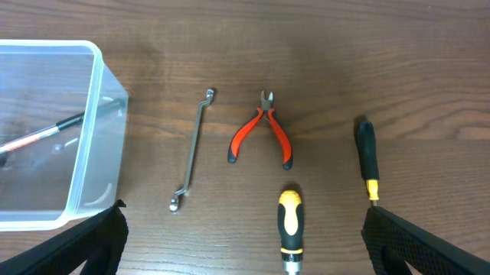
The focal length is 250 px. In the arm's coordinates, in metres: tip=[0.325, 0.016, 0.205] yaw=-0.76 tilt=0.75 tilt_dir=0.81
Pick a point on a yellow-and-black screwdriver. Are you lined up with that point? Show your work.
Yellow-and-black screwdriver: pixel (289, 209)
Going straight down, the gripper lands at: (242, 220)
Gap right in the image: about 0.052 m
Gap up in the image: about 0.012 m
Image right, in the arm's axes = (cos(yaw), sin(yaw)) = (cos(-0.76), sin(-0.76)) = (0.725, -0.689)
Image up, in the arm's axes = (-sin(yaw), cos(yaw)) = (0.689, 0.725)
Move = gap right * image right + gap up * image up = 0.052 * (0.725, -0.689) + 0.012 * (0.689, 0.725) = (0.046, -0.027) m
Goal = tip + move = (0.325, 0.016) + (0.046, -0.027) = (0.371, -0.011) m
Length of the move = sqrt(0.046^2 + (-0.027)^2) = 0.053 m
Lined up (within 0.02 m)? 0.053 >= 0.02, so no
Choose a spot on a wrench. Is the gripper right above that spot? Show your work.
Wrench: pixel (210, 92)
Going straight down, the gripper lands at: (242, 220)
Gap right in the image: about -0.045 m
Gap up in the image: about 0.165 m
Image right, in the arm's axes = (cos(yaw), sin(yaw)) = (cos(-0.76), sin(-0.76)) = (0.725, -0.689)
Image up, in the arm's axes = (-sin(yaw), cos(yaw)) = (0.689, 0.725)
Move = gap right * image right + gap up * image up = -0.045 * (0.725, -0.689) + 0.165 * (0.689, 0.725) = (0.081, 0.151) m
Goal = tip + move = (0.325, 0.016) + (0.081, 0.151) = (0.406, 0.167) m
Length of the move = sqrt(0.081^2 + 0.151^2) = 0.171 m
Lined up (within 0.02 m)? 0.171 >= 0.02, so no
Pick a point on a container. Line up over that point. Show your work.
Container: pixel (60, 170)
Going straight down, the gripper lands at: (242, 220)
Gap right in the image: about -0.233 m
Gap up in the image: about 0.058 m
Image right, in the arm's axes = (cos(yaw), sin(yaw)) = (cos(-0.76), sin(-0.76)) = (0.725, -0.689)
Image up, in the arm's axes = (-sin(yaw), cos(yaw)) = (0.689, 0.725)
Move = gap right * image right + gap up * image up = -0.233 * (0.725, -0.689) + 0.058 * (0.689, 0.725) = (-0.129, 0.203) m
Goal = tip + move = (0.325, 0.016) + (-0.129, 0.203) = (0.196, 0.219) m
Length of the move = sqrt((-0.129)^2 + 0.203^2) = 0.241 m
Lined up before moving (within 0.02 m)? 0.241 >= 0.02, so no
